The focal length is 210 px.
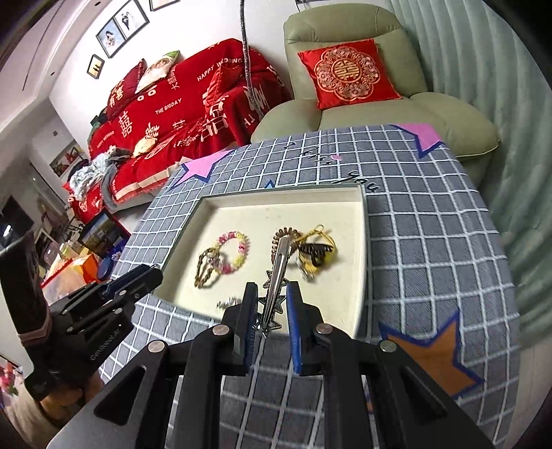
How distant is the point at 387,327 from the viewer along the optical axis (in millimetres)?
186

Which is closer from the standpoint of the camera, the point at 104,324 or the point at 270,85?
the point at 104,324

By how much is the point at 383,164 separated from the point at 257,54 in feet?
4.797

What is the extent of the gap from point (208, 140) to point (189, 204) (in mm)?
639

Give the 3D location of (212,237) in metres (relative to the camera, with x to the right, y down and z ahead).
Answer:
(-0.101, 0.002, 0.361)

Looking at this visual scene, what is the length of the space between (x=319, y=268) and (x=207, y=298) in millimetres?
163

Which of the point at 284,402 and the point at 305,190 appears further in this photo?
the point at 305,190

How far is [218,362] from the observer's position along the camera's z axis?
0.210 feet

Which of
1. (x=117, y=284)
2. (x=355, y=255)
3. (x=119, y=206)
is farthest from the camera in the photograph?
(x=119, y=206)

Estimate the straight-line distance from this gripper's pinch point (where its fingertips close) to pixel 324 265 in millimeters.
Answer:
144

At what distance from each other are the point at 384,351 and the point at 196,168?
0.627 m

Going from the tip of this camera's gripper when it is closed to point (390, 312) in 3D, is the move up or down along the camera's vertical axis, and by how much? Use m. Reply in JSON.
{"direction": "down", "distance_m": 0.047}

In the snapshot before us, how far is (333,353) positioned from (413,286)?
0.200m

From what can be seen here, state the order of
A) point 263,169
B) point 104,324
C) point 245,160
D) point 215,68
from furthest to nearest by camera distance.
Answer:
1. point 215,68
2. point 245,160
3. point 263,169
4. point 104,324

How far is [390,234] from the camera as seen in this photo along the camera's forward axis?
0.822 feet

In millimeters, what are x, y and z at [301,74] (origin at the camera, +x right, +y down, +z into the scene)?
(165, -865, 889)

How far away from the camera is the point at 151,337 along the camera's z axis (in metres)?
0.276

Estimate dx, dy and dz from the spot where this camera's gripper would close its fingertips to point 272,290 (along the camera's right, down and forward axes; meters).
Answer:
(0.000, -0.002, 0.003)

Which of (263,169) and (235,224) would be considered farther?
(263,169)

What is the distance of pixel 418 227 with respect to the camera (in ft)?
0.789

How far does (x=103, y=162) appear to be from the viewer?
1789 millimetres

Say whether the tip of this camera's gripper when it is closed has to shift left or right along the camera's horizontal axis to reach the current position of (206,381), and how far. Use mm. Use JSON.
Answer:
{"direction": "left", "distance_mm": 20}

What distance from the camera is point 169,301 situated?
30.4 centimetres

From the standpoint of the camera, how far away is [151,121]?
1.491 m

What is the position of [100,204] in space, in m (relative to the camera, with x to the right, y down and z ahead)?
(-1.634, -0.304, 1.546)

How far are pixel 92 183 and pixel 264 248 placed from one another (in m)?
2.531

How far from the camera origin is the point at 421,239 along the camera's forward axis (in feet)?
0.752
